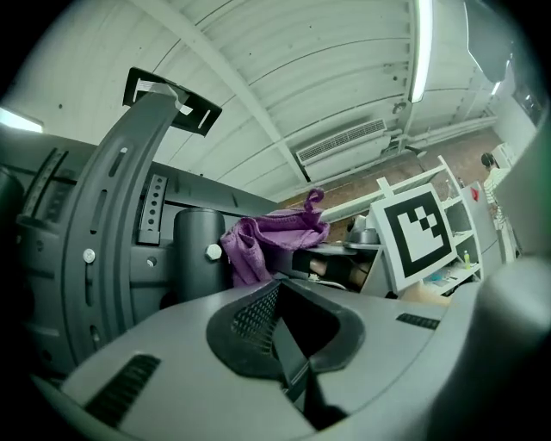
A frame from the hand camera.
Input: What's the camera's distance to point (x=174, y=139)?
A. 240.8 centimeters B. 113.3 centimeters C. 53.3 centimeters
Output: B. 113.3 centimeters
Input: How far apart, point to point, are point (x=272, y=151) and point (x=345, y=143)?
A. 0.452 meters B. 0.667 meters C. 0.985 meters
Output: C. 0.985 meters
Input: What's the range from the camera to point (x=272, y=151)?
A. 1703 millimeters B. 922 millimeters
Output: A. 1703 millimeters
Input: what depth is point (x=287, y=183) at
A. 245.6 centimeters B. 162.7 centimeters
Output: A. 245.6 centimeters
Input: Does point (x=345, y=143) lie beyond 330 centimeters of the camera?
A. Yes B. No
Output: B. No
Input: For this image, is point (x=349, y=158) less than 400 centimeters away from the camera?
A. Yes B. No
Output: A. Yes
